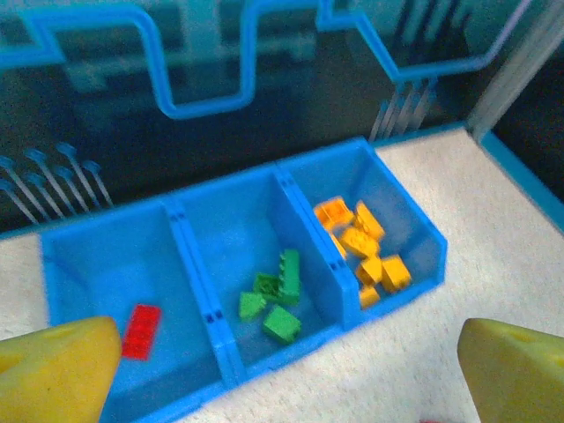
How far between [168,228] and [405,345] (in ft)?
1.199

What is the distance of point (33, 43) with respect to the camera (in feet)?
1.125

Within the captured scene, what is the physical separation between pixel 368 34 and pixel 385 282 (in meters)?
0.360

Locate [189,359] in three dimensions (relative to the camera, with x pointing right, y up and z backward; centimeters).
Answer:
(-11.8, -18.8, -43.3)

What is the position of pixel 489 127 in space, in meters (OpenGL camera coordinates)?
(0.462, 0.186, -0.756)

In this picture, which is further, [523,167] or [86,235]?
[523,167]

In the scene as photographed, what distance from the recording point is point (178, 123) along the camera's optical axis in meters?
0.488

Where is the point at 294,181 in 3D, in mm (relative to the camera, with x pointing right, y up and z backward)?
(18, 41, -475)

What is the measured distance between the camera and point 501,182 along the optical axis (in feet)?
2.197

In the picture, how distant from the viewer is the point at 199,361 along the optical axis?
1.418 ft

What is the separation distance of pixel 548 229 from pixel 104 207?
77.7 cm

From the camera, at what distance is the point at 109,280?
18.83 inches

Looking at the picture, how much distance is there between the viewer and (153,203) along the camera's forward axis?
432 mm

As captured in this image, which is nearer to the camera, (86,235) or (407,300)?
(86,235)

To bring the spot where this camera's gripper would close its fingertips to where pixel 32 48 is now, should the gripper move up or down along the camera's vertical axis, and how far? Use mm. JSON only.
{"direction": "up", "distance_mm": 200}

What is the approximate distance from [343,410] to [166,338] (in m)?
0.241

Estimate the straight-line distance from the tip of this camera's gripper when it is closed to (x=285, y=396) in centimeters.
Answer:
38.3

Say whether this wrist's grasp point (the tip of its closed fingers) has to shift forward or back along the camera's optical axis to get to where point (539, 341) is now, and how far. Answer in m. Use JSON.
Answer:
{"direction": "back", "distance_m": 0.019}

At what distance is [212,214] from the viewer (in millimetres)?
495

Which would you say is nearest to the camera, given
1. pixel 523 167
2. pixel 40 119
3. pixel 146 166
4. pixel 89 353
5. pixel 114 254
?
pixel 89 353

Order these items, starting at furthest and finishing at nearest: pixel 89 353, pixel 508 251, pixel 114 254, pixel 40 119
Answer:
pixel 508 251 → pixel 114 254 → pixel 40 119 → pixel 89 353

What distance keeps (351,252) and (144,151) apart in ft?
1.146

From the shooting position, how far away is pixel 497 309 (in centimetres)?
51.6

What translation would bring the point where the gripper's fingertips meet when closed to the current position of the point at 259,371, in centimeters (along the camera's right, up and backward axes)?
(-2.7, -14.7, -29.3)

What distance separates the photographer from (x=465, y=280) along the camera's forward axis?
0.540m

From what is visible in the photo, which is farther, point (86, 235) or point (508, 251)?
point (508, 251)

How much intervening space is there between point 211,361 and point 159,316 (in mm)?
91
